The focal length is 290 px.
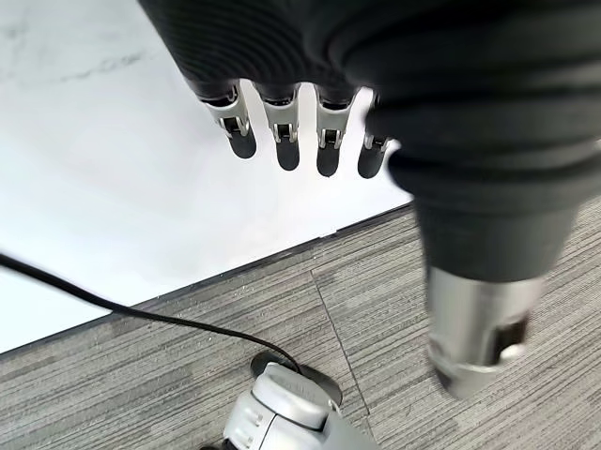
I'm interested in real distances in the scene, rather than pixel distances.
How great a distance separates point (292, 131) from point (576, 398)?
2.893 ft

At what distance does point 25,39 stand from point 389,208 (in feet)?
1.971

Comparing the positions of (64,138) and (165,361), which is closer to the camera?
(64,138)

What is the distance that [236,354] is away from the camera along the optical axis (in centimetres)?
55.4

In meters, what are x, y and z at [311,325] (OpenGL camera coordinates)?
(0.013, -0.167, -0.579)

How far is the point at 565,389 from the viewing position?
646mm

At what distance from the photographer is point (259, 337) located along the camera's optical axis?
1.855 ft

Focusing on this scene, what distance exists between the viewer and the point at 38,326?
499 millimetres

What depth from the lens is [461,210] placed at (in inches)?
2.33

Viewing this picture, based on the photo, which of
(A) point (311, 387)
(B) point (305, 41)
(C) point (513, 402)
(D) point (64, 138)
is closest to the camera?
(B) point (305, 41)

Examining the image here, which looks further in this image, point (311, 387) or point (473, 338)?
point (311, 387)

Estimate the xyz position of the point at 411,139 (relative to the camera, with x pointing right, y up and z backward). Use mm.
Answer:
(22, 21, -60)

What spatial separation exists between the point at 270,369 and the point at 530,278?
0.839 feet

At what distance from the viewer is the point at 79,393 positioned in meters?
0.517

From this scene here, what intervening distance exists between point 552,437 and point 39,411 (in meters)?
0.995

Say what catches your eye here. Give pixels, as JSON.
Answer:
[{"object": "white wall", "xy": [112, 169]}, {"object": "grey carpet", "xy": [375, 308]}]

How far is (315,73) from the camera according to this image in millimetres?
77

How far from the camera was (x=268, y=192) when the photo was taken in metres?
0.412
